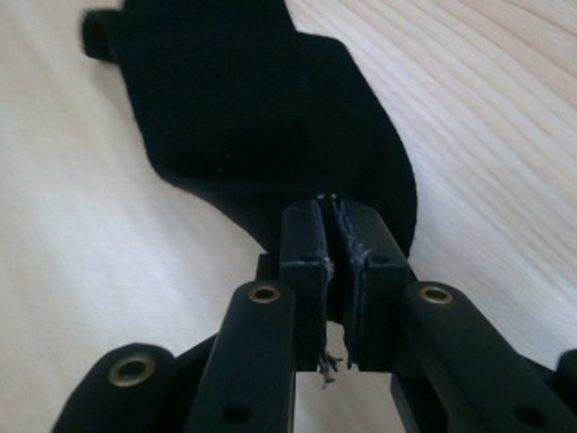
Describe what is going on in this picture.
A black robotic gripper with worn finger pads reaches over a light wood-grain surface. Its jaws are at the near end of a long piece of black fabric that looks like a sock. Nothing else is clearly visible on the surface.
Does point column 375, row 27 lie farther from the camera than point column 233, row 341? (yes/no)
Yes
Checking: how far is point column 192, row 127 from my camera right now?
14.8 centimetres
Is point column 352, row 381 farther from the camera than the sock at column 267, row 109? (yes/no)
No
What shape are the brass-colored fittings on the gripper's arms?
Round, like small rings
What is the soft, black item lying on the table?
A piece of fabric, likely a sock
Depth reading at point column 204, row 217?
14.6 centimetres
